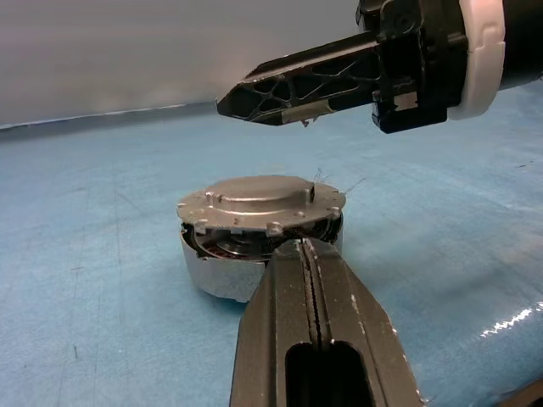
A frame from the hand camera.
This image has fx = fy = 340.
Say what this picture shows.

A round metal part sits on a light blue surface, with one dark gripper in front of it and another above it.

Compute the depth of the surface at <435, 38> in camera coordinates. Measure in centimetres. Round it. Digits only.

12

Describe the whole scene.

A round, silver-grey metal part with a raised cap sits on a light blue work surface with a pale grey backdrop behind it. The dark jaws of a gripper reach in from the bottom edge, and a second black gripper with a white ring comes in from the upper right. Light reflects off the shiny surface at the right.

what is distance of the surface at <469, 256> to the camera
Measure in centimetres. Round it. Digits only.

25

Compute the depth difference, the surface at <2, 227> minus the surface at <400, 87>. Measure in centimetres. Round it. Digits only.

20

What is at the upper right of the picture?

A black robot gripper with a white ring

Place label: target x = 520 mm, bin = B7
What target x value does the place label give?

520 mm

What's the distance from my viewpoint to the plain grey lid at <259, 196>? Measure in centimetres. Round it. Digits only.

17

